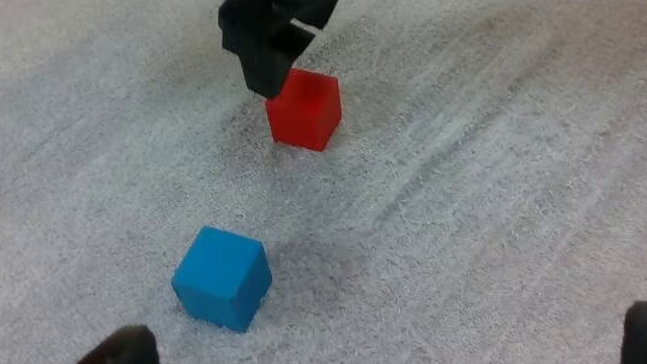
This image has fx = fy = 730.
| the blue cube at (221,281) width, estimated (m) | 0.054 |
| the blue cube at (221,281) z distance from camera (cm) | 40.8 |
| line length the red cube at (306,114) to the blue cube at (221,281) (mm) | 136 |
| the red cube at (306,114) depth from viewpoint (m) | 0.494 |
